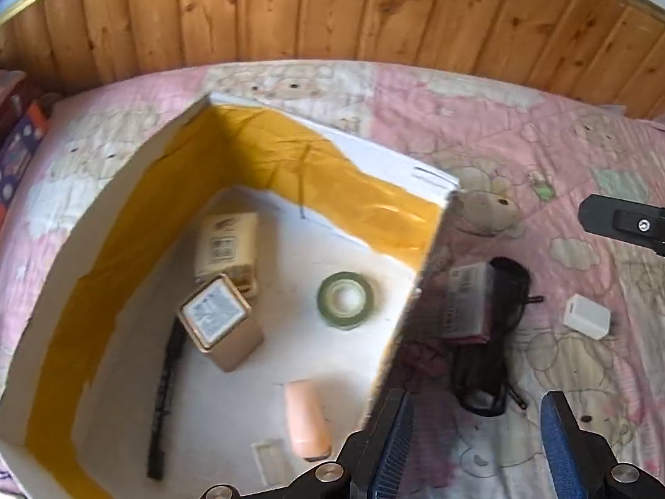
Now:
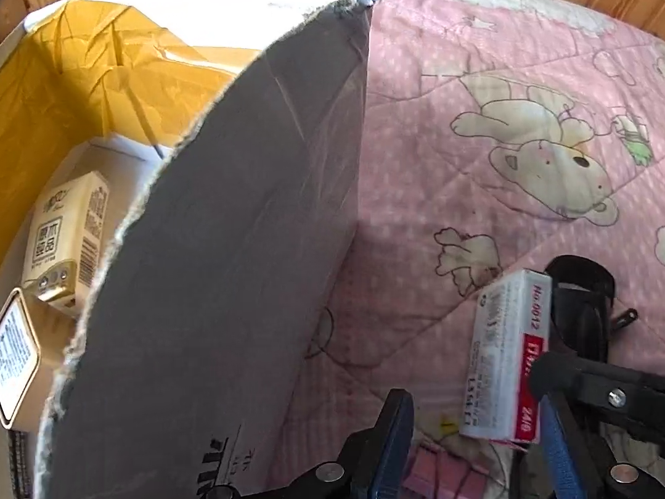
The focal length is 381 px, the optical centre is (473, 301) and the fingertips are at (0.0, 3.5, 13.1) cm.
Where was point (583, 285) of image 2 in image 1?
[510, 271]
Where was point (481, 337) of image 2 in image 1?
[455, 290]
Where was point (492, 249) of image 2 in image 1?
[448, 250]
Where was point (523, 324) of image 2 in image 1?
[484, 285]
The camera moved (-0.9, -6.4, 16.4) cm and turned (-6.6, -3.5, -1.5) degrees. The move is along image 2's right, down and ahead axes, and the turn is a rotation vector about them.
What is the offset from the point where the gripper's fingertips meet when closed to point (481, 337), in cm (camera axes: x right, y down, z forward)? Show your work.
Match in image 1: (455, 290)
Lens distortion: small
Corrected for the turn = (455, 290) rotated by (6.6, 3.5, 1.5) degrees = (479, 246)
Disparity in y = 246 − 337 = -91 px
Pixels from centre = 246 − 301 = -55 px
Depth = (focal length × move down − pixels from centre × move ahead) / disparity = (381 × (-6.4) − (-55) × 16.4) / (-91) = (-2438.4 − (-902)) / (-91) = -1536.4 / (-91) = 16.9 cm
Right of the camera = (x − centre x) × depth / focal length = (481 − 473) × 16.9 / 381 = 0.4 cm
Down from the camera = (y − centre y) × depth / focal length = (337 − 301) × 16.9 / 381 = 1.6 cm
Offset = (right, down, depth) − fingertips = (0.4, 1.6, 16.9) − (0.0, 3.5, 13.1) = (0.4, -1.9, 3.8) cm
Would closing now pinch that exact spot? no
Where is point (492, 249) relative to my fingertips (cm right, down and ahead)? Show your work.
Match in image 1: (448, 250)
Lens distortion: small
Corrected for the turn = (448, 250) rotated by (6.6, 3.5, 1.5) degrees = (473, 204)
Disparity in y = 204 − 249 = -45 px
Pixels from centre = 204 − 301 = -97 px
Depth = (focal length × move down − pixels from centre × move ahead) / disparity = (381 × (-6.4) − (-97) × 16.4) / (-45) = (-2438.4 − (-1590.8)) / (-45) = -847.6 / (-45) = 18.8 cm
Right of the camera = (x − centre x) × depth / focal length = (492 − 473) × 18.8 / 381 = 0.9 cm
Down from the camera = (y − centre y) × depth / focal length = (249 − 301) × 18.8 / 381 = -2.6 cm
Offset = (right, down, depth) − fingertips = (0.9, -2.6, 18.8) − (0.0, 3.5, 13.1) = (0.9, -6.1, 5.7) cm
Would closing now pinch that exact spot? no
